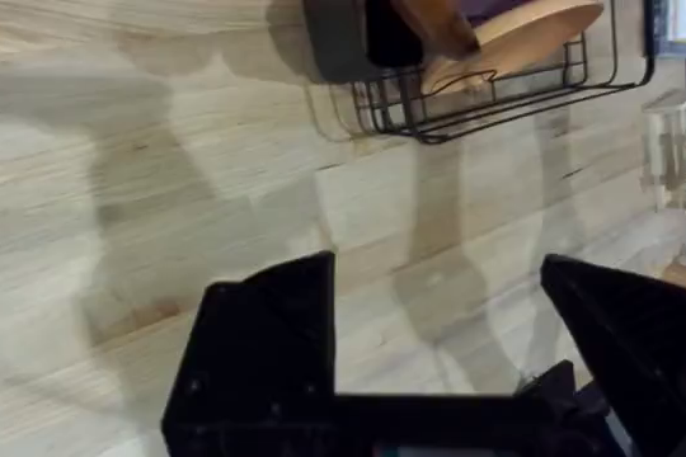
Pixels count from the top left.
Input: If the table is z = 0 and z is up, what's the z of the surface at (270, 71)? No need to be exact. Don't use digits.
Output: Zero centimetres
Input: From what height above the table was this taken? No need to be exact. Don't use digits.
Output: Forty-one centimetres
